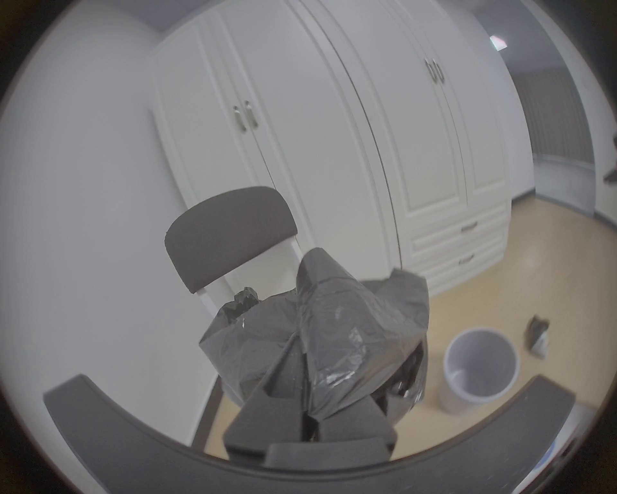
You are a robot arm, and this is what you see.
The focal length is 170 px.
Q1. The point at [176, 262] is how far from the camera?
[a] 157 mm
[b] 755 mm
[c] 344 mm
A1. c

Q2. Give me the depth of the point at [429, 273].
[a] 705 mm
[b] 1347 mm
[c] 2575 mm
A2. a

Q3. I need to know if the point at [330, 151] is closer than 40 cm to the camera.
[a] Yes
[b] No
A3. b

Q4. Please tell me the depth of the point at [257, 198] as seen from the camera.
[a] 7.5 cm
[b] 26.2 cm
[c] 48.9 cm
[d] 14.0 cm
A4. c

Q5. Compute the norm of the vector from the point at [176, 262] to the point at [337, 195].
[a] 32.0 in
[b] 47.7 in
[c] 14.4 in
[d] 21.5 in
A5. d

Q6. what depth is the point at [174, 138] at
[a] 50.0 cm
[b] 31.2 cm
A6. a

